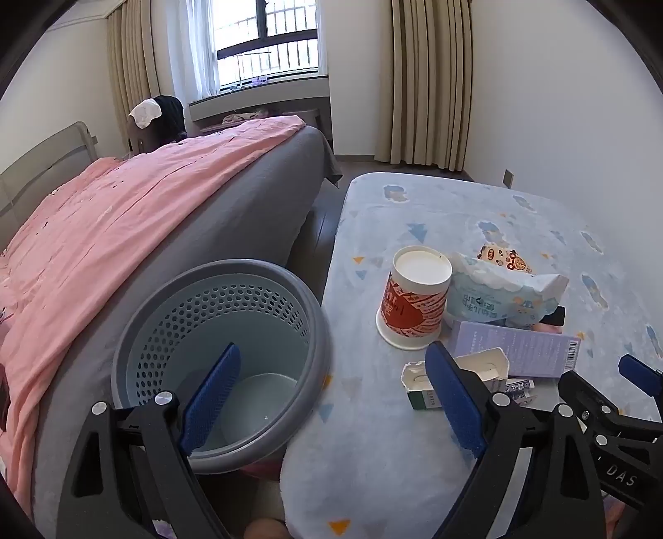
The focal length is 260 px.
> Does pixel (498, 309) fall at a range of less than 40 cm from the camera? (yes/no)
Yes
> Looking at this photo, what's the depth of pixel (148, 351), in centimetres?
27.2 cm
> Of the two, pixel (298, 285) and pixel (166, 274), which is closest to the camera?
Pixel (298, 285)
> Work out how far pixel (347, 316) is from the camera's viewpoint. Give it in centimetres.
27.3 cm
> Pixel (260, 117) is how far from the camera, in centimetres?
185.1 cm
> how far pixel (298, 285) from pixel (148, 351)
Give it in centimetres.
23.2 cm
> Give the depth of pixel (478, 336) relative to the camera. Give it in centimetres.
19.2 cm
